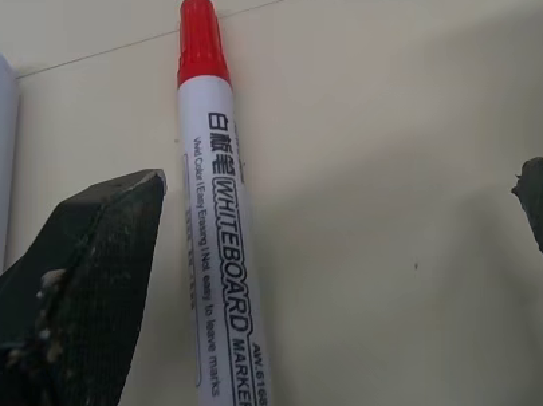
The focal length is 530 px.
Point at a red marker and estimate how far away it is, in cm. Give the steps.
Location: (212, 260)
Edges: (187, 231), (249, 226)
Apparent span = √((249 - 187)² + (231 - 226)²) = 62 px
Actual span ≈ 1.3 cm
Depth = focal length · actual span / apparent span = 530 · 1.3 / 62 = 11.1 cm
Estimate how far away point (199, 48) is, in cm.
14.3
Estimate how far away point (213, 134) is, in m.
0.13
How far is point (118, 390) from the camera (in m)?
0.07
